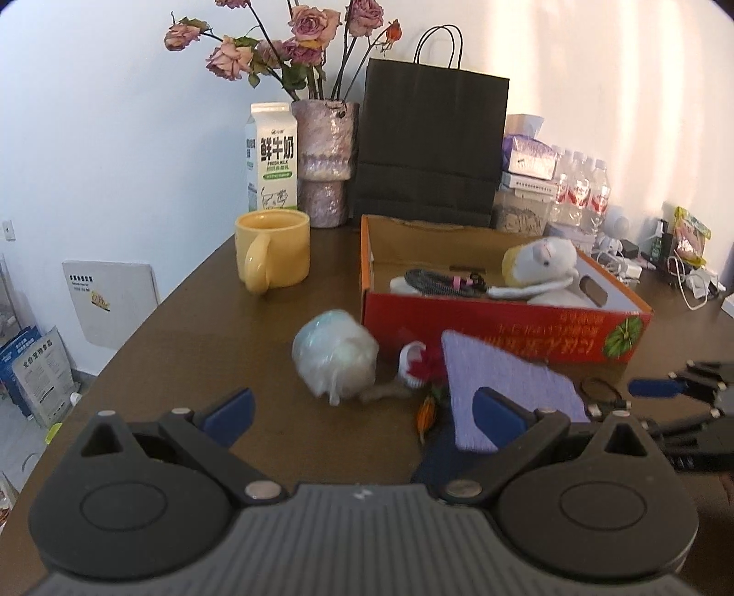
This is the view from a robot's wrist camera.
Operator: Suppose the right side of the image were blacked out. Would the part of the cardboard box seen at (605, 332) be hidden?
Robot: yes
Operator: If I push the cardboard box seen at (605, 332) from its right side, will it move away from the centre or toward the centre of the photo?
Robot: toward the centre
